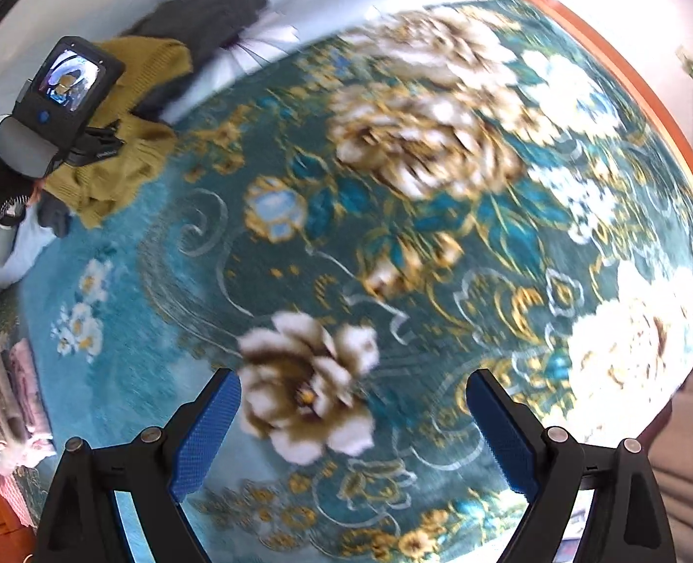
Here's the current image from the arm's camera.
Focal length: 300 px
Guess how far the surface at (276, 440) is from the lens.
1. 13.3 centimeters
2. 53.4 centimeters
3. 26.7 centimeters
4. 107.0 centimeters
3
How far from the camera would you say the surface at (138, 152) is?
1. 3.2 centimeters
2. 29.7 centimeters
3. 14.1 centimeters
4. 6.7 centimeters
2
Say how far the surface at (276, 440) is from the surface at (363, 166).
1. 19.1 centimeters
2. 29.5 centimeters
2
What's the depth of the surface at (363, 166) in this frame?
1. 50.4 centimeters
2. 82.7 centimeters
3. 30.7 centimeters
3
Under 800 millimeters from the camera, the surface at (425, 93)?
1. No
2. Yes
2
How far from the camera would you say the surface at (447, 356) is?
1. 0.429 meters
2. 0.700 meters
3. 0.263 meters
3
